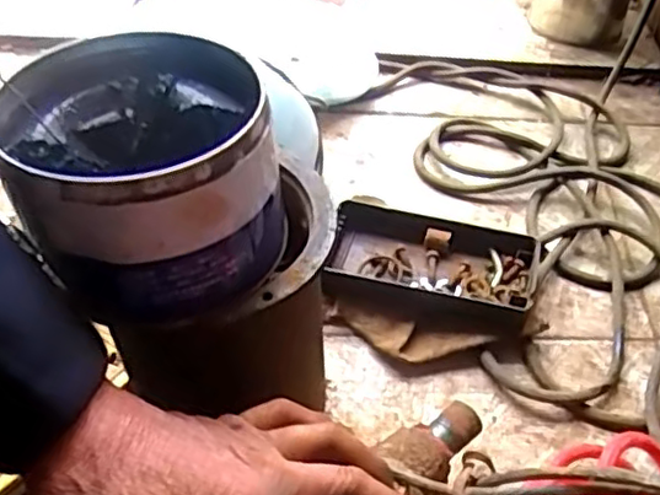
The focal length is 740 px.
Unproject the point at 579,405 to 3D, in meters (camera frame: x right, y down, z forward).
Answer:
(0.191, 0.122, 0.546)

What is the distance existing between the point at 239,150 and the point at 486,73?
1.921 feet

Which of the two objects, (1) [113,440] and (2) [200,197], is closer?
(1) [113,440]

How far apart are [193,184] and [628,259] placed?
0.47 meters

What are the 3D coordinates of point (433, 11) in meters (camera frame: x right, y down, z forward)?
(0.136, -0.309, 0.969)

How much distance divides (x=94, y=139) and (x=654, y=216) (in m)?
0.53

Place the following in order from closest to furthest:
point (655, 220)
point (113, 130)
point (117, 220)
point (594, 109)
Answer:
point (117, 220) < point (113, 130) < point (655, 220) < point (594, 109)

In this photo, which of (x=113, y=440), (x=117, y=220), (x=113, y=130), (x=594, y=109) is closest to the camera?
(x=113, y=440)

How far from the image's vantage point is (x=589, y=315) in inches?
24.30

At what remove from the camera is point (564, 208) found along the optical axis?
0.71m

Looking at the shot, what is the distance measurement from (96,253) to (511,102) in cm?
60.7

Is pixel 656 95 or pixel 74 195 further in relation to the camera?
pixel 656 95

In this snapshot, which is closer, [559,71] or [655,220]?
[655,220]

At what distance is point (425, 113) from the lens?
827 mm

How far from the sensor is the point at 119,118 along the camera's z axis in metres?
0.40

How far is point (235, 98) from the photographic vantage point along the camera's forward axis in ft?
1.27

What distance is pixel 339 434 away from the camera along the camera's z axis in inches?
13.91

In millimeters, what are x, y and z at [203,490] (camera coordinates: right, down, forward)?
(-48, 95, 294)

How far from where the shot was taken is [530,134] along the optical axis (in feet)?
2.57

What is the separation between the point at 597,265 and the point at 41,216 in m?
0.49

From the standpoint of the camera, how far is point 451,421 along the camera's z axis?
45.0 cm

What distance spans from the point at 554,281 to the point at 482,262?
7.1 centimetres

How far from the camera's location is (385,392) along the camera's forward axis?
1.860 ft
